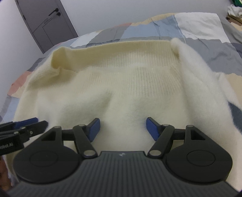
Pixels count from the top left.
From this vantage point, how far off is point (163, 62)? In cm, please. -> 19.8 cm
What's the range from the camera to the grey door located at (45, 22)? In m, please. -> 1.118 m
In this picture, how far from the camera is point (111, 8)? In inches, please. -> 33.2 in
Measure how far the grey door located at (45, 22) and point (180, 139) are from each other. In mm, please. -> 1960 mm
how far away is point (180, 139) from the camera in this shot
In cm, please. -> 8.5 cm
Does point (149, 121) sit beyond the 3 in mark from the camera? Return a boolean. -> True
